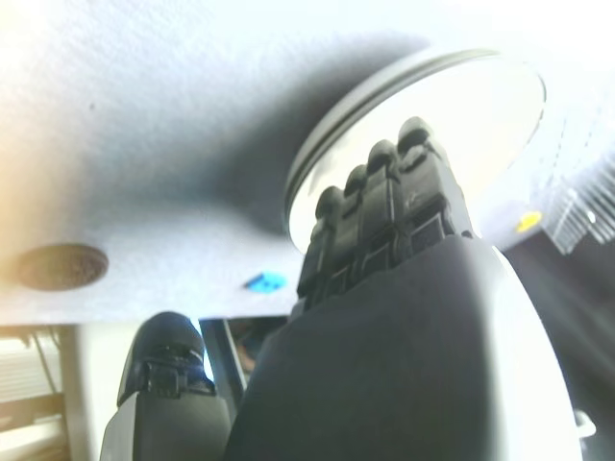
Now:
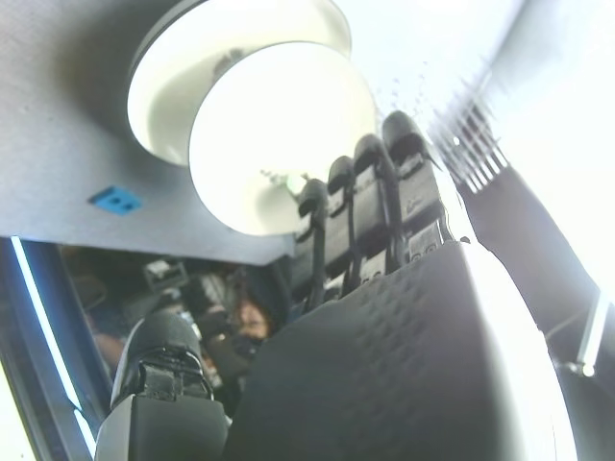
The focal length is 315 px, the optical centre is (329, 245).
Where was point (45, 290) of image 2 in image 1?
[209, 342]
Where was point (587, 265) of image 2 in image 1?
out of view
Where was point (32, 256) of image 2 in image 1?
hidden
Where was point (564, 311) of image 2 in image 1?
out of view
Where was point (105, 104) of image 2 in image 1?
[258, 213]
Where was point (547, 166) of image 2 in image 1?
out of view
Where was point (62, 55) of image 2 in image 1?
[224, 184]
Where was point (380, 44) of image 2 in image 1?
[547, 90]
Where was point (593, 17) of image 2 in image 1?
out of view
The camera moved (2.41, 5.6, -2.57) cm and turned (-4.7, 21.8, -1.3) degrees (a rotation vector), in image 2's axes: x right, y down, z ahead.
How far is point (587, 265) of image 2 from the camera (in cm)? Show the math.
Same point in image 1: out of view, so can't triangulate
Depth ≈ 57.8 cm
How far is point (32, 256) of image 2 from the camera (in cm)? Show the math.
Same point in image 1: hidden, so can't triangulate
Depth ≈ 50.4 cm
